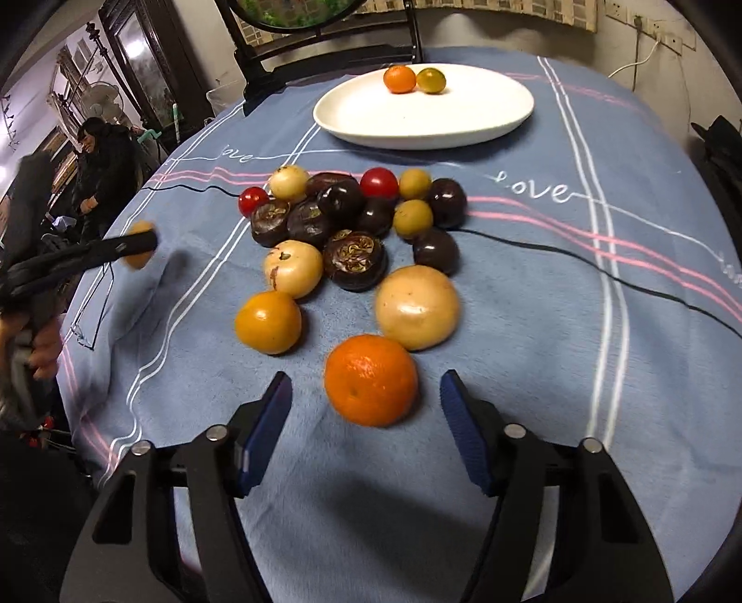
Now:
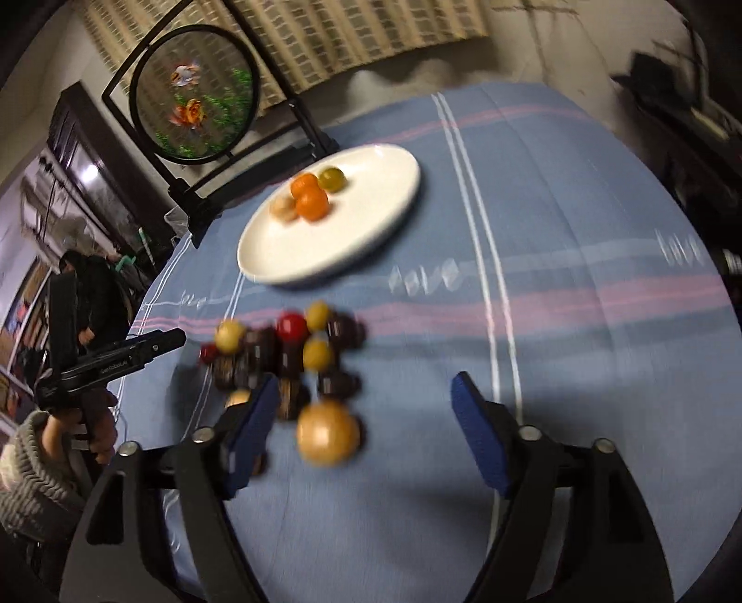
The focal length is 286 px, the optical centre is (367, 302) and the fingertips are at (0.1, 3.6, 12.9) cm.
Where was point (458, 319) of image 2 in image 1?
[566, 230]
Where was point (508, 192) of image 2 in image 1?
[609, 153]
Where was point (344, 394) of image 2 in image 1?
[446, 261]
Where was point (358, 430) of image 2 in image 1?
[458, 308]
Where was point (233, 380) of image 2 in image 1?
[285, 228]
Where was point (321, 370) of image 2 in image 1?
[419, 232]
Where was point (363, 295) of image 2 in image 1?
[464, 179]
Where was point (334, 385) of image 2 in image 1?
[436, 248]
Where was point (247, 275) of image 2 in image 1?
[322, 128]
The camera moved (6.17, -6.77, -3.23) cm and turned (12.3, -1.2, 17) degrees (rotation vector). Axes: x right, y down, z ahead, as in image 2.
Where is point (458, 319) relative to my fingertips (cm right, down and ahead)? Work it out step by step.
In image 1: (566, 230)
Lens distortion: too large to triangulate
Depth: about 20.1 cm
Right of the camera: about 6.7 cm
Down from the camera: about 1.2 cm
Offset = (right, down, depth) - fingertips = (6.7, 1.2, 20.1) - (0.1, 3.6, 12.9) = (6.6, -2.4, 7.2) cm
Is that point where the fingertips would close? no
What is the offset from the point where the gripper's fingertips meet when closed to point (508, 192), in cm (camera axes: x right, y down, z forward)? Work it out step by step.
In image 1: (609, 153)
Lens distortion: too large to triangulate
Depth: about 24.2 cm
Right of the camera: about 13.8 cm
Down from the camera: about -10.9 cm
Offset = (right, down, depth) - fingertips = (13.8, -10.9, 24.2) - (0.1, 3.6, 12.9) = (13.7, -14.5, 11.3) cm
Is that point where the fingertips would close? no
